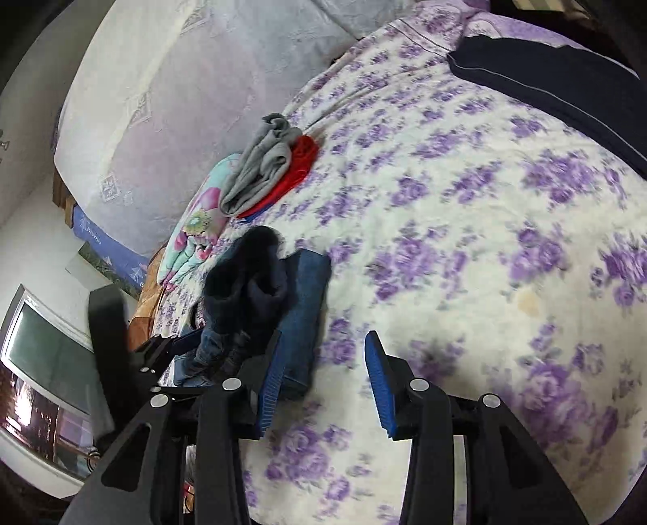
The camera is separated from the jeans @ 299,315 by 207 mm.
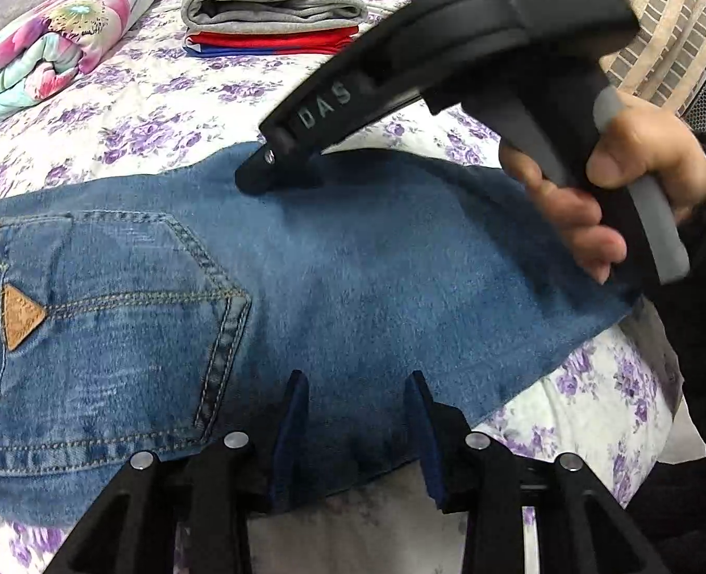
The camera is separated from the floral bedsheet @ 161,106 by 204 mm.
